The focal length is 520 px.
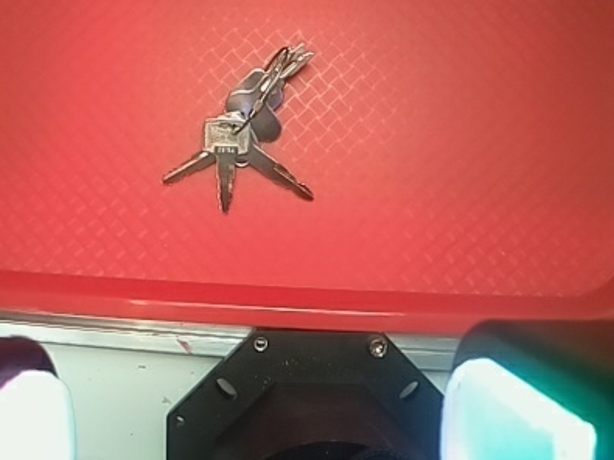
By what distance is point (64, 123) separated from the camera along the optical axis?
265 millimetres

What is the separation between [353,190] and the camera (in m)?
0.280

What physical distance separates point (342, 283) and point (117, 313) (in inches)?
4.66

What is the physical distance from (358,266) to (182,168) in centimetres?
10.7

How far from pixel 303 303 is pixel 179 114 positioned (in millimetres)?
121

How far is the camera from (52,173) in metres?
0.264

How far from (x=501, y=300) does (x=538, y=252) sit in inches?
1.36

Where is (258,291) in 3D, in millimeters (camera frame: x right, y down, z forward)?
(-25, 32, 272)

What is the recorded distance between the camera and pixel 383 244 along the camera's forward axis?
0.282 metres

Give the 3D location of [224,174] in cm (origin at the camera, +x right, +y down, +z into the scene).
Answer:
(-4.3, -2.9, 27.0)

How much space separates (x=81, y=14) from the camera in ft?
0.868

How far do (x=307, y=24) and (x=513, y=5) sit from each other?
0.386 ft

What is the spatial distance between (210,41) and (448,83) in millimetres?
133

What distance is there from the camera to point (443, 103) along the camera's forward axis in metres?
0.285

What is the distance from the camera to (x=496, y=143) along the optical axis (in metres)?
0.288

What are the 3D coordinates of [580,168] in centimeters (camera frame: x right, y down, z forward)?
(15.1, -3.3, 29.2)

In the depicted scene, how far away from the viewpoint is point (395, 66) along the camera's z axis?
282mm

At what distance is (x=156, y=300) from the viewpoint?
0.841ft
